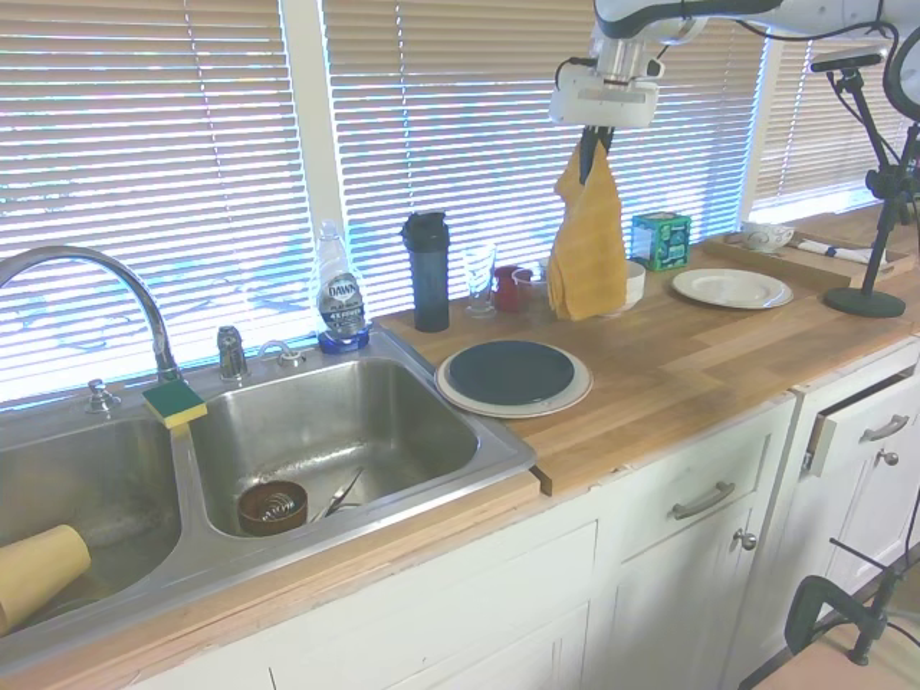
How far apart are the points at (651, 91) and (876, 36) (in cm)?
37.0
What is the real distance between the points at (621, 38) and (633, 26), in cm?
2.6
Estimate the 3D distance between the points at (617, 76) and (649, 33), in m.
0.121
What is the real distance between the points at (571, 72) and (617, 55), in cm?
7.2
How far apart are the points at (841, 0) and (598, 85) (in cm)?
35.6
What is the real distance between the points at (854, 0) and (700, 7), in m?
0.156
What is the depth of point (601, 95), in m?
0.919
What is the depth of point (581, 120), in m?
0.922
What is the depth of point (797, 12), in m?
0.635
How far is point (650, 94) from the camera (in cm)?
95.3
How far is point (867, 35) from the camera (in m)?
0.617
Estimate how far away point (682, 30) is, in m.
0.797
